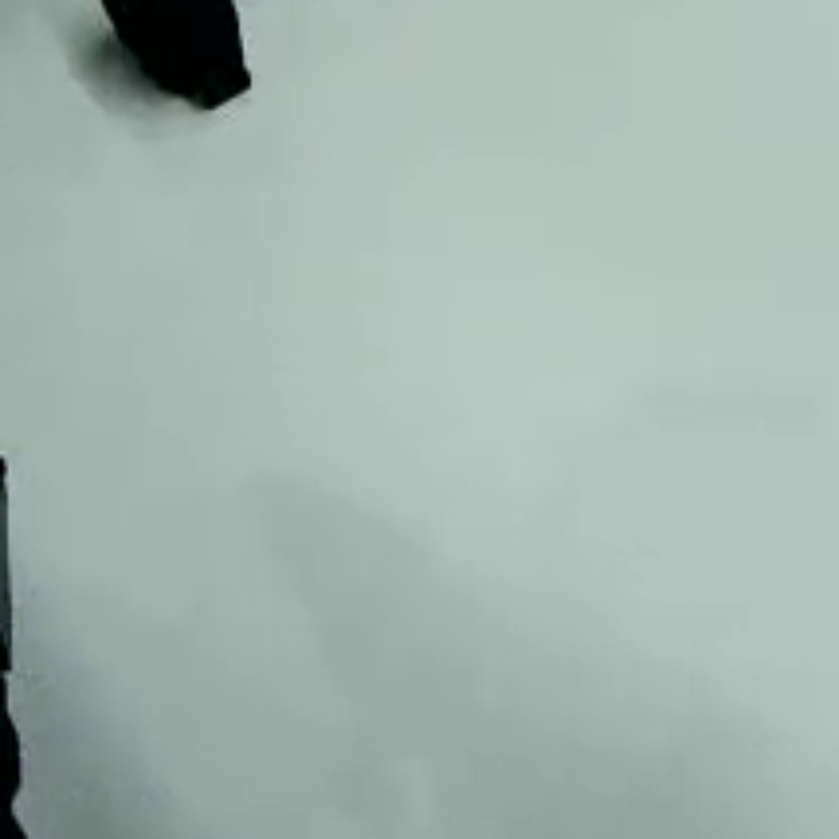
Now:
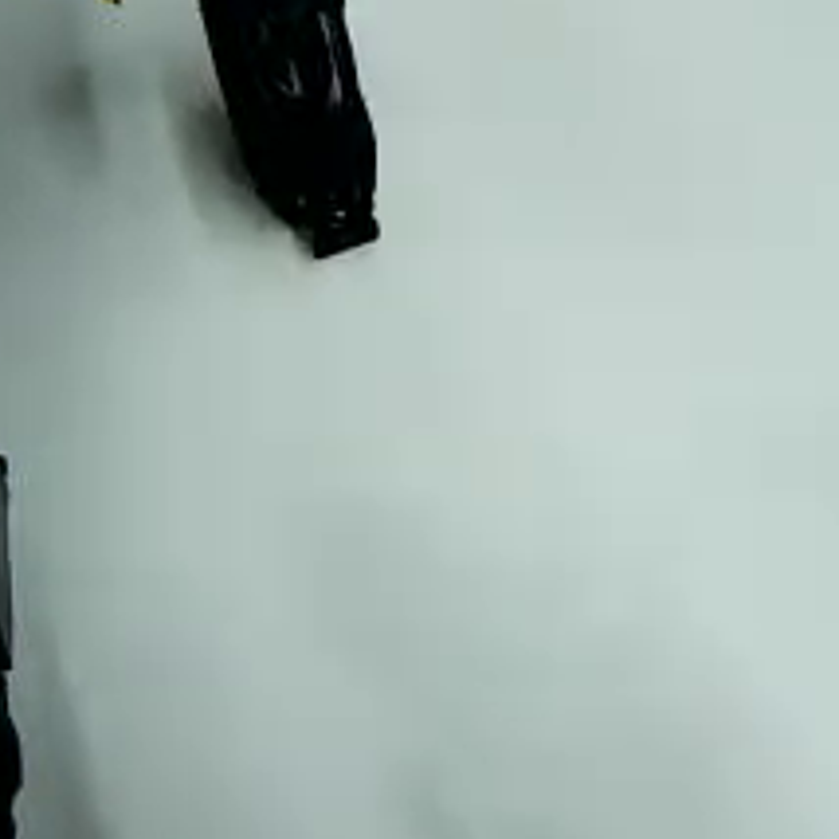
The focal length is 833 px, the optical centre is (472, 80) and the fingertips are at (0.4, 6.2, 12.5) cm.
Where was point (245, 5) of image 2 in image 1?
out of view
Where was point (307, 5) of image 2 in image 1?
out of view
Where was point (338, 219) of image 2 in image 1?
[217, 78]
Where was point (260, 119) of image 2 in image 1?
[145, 11]
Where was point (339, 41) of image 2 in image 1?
out of view
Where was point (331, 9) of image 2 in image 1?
out of view
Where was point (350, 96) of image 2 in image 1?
out of view
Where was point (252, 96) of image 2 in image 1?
out of view
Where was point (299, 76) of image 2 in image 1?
out of view
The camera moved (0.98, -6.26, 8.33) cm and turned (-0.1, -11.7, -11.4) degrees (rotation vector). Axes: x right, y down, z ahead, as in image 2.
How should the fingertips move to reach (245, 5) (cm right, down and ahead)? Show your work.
Match in image 1: out of view, so can't triangulate
Depth ≈ 25.6 cm
Right of the camera ≈ -7.2 cm
Down from the camera ≈ -2.4 cm
Offset = (right, down, depth) - fingertips = (-7.2, -2.4, 25.6) - (0.4, 6.2, 12.5) = (-7.6, -8.6, 13.1) cm
Between the fingers? no
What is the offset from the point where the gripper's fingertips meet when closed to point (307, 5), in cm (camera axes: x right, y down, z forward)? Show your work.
Match in image 1: out of view, so can't triangulate
Depth ≈ 26.0 cm
Right of the camera = (x - centre x) · depth / focal length = (307 - 472) · 26.0 / 833 = -5.2 cm
Down from the camera = (y - centre y) · depth / focal length = (5 - 80) · 26.0 / 833 = -2.3 cm
Offset = (right, down, depth) - fingertips = (-5.2, -2.3, 26.0) - (0.4, 6.2, 12.5) = (-5.6, -8.5, 13.5) cm
Between the fingers? no
